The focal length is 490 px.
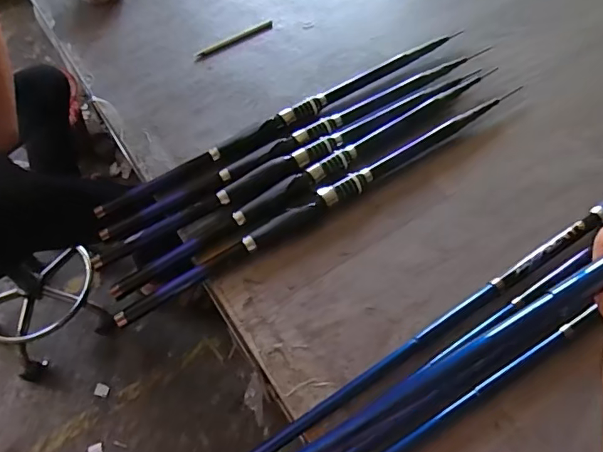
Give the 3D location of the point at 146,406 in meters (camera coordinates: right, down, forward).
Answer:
(-0.394, 0.461, 1.255)

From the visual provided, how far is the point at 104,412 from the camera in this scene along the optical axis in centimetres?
126.2

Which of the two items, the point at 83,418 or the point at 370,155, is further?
the point at 83,418

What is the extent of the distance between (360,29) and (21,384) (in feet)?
3.964

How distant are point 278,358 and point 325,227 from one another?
17.1 centimetres

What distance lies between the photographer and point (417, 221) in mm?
617

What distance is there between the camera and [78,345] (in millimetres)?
1358

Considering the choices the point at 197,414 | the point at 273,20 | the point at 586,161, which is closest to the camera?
the point at 586,161

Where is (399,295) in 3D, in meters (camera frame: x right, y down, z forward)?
(0.112, 0.080, 0.561)

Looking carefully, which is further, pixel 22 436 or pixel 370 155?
pixel 22 436

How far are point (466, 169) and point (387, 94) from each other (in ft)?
0.541

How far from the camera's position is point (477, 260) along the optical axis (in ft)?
1.926

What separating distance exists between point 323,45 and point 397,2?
0.576 ft

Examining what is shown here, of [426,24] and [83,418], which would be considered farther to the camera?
[83,418]

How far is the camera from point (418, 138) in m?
0.673

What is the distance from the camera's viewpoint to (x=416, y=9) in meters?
0.863

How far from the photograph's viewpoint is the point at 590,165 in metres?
0.645

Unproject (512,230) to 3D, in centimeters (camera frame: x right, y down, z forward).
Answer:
(26.0, 0.6, 60.7)

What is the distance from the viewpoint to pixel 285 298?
573 mm

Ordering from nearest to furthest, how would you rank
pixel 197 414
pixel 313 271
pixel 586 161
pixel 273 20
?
pixel 313 271, pixel 586 161, pixel 273 20, pixel 197 414

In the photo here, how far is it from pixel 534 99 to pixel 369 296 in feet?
1.318

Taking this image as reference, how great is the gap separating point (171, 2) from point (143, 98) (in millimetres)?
249

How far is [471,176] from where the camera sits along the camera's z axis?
0.645 metres
